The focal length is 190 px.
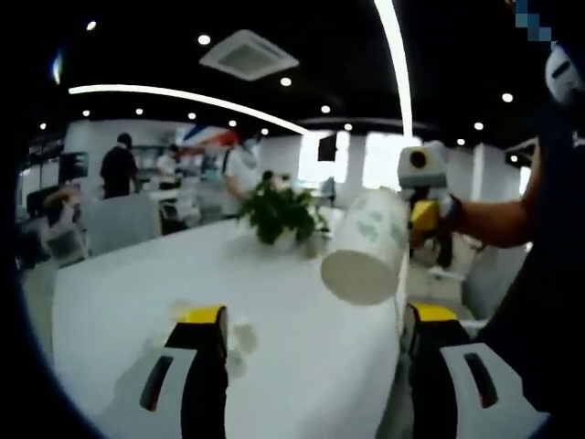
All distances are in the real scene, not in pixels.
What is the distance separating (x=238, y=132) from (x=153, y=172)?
2.748 m

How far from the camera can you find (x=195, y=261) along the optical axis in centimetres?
69.8

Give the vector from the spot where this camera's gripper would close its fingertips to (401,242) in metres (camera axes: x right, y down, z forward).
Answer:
(0.066, -0.038, 0.002)

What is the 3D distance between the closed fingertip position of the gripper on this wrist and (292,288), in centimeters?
52.4

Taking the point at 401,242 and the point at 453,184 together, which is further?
the point at 453,184

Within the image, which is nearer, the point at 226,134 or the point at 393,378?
the point at 393,378

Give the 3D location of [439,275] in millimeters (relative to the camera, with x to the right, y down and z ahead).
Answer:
(835, 334, 1053)

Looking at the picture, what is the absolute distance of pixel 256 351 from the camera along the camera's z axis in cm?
35.0

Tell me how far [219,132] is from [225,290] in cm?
543.0

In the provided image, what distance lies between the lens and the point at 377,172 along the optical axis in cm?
477.8

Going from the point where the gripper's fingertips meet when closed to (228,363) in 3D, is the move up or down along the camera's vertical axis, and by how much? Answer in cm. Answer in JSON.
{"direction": "down", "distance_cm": 19.9}

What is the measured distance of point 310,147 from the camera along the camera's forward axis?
17.631ft

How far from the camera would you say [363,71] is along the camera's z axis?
2255 mm

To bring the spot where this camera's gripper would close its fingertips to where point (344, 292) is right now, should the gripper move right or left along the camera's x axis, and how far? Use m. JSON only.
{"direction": "right", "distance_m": 0.026}

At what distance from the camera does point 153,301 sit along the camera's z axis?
1.330 ft

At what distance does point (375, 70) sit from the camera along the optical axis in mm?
2147

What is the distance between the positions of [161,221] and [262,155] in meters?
4.445

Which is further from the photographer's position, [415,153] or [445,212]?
[415,153]

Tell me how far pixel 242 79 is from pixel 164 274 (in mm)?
2712

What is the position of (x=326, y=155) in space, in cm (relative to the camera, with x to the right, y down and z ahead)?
(17.1, -80.5, 215.2)

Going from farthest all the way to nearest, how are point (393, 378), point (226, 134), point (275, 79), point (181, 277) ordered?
point (226, 134)
point (275, 79)
point (181, 277)
point (393, 378)

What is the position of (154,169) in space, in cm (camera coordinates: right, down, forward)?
(-370.2, -130.1, 334.6)

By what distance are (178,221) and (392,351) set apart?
2784 millimetres

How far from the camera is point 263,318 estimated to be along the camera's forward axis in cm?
46.2

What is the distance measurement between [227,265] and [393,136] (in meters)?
5.086

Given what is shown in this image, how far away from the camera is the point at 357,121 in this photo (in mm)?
4151

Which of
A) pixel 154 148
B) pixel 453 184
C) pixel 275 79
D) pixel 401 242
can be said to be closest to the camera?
pixel 401 242
